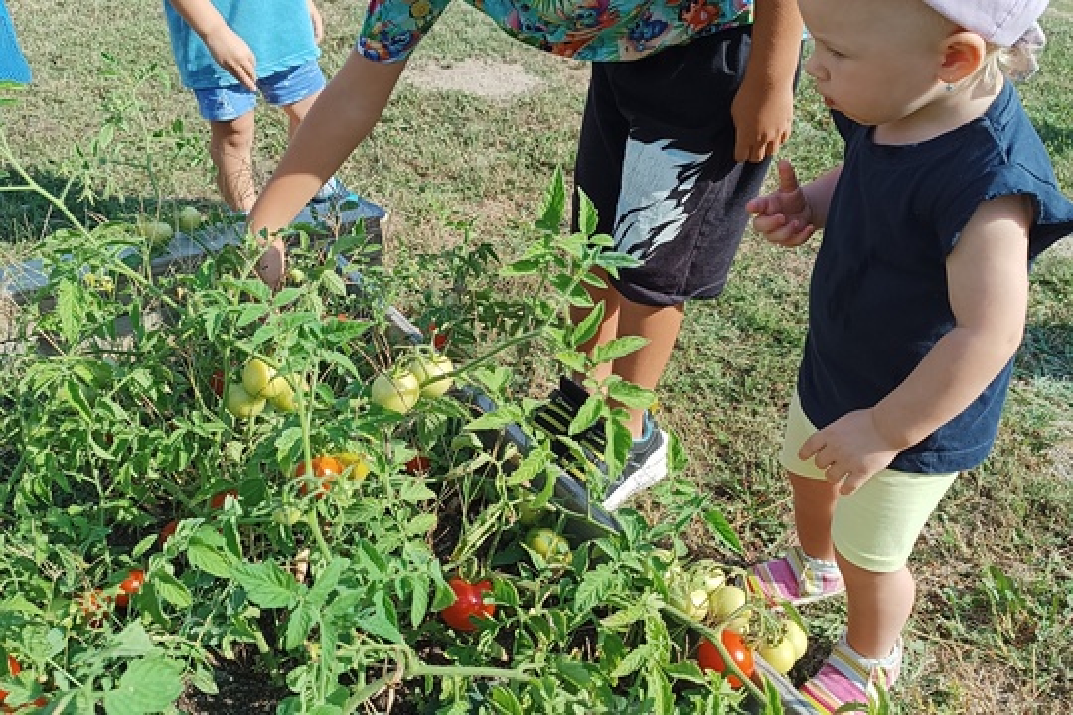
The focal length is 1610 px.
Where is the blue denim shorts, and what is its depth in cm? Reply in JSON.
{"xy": [267, 86], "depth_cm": 251.6}
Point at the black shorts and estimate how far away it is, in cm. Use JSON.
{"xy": [670, 165], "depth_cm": 186.3}
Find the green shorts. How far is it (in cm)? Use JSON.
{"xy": [873, 505], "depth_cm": 167.2}
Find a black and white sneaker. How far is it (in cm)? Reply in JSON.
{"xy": [640, 465], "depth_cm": 205.8}
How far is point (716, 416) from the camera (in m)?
2.241
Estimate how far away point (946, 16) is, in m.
1.421
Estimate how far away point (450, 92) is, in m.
3.214
